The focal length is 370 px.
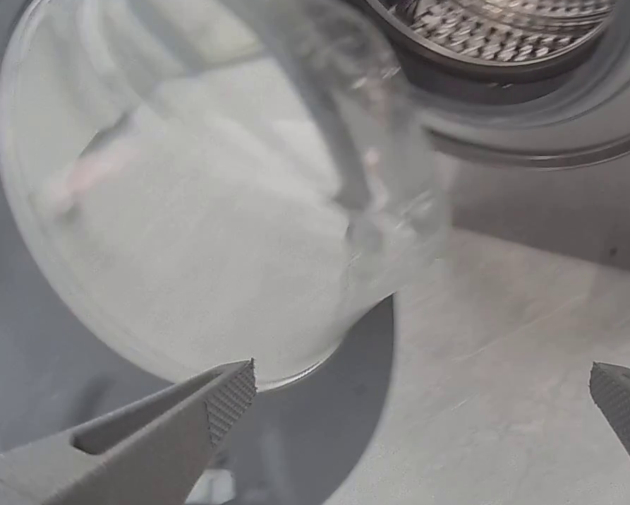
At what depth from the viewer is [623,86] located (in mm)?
182

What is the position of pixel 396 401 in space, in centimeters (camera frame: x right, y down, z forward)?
(12.1, 24.3, 57.4)

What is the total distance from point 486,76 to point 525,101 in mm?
76

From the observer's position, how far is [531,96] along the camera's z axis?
0.888ft

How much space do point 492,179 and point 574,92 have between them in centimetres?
19.5

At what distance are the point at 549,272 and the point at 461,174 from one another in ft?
0.757

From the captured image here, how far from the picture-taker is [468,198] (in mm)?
489

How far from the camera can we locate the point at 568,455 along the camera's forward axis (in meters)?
0.381

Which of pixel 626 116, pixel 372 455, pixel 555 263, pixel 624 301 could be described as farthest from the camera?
pixel 372 455

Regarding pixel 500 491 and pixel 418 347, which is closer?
pixel 500 491

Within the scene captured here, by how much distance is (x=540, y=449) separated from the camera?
40.9cm

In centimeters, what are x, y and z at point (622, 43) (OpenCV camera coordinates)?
(19.3, -13.1, 15.5)

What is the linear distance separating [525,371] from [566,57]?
0.422m

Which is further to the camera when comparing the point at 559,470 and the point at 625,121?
the point at 559,470

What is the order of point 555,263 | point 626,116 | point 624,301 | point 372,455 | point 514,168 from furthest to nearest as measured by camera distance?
point 372,455, point 555,263, point 624,301, point 514,168, point 626,116

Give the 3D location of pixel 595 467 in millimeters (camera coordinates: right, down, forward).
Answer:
(326, 293, 352)

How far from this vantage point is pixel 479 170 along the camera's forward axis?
40.4 cm

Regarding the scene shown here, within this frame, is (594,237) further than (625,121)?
Yes

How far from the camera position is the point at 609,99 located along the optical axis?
19.9 centimetres

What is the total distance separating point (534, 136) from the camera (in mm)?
291

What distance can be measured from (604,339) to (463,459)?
0.260 meters

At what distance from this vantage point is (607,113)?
0.213 meters

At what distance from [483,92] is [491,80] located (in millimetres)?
20
